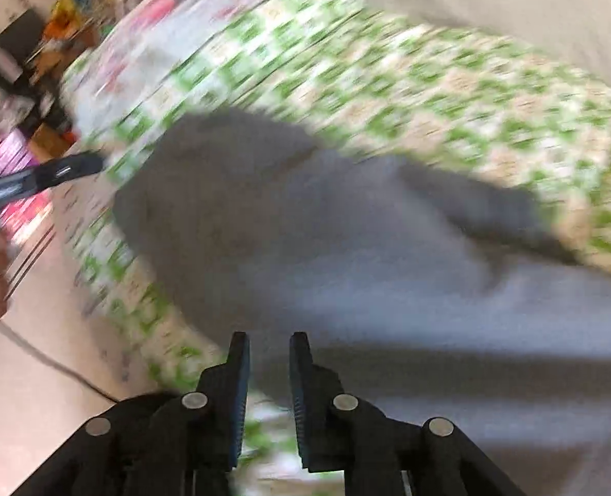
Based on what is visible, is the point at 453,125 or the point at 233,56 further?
the point at 233,56

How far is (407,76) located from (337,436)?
0.33 meters

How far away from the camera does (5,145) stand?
45.31 inches

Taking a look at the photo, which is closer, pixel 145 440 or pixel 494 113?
pixel 145 440

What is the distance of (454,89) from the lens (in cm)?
25.1

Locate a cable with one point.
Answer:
[53,363]

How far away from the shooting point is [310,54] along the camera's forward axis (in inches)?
14.52

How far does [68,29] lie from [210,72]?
2390 millimetres

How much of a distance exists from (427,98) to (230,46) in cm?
24.9

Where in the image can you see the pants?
(322, 238)

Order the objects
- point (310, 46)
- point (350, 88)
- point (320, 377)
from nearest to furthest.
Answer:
1. point (320, 377)
2. point (350, 88)
3. point (310, 46)

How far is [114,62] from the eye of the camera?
28.7cm

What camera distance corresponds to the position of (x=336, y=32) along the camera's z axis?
1.253ft

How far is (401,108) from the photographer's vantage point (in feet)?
0.88

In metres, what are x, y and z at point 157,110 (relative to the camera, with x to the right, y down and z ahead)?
(-0.176, -0.172, 0.330)

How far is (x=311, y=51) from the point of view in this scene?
373mm

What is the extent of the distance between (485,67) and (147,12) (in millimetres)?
384

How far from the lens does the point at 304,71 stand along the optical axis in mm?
352

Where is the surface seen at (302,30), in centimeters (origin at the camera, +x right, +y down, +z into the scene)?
(0.5, -31.4, 37.7)
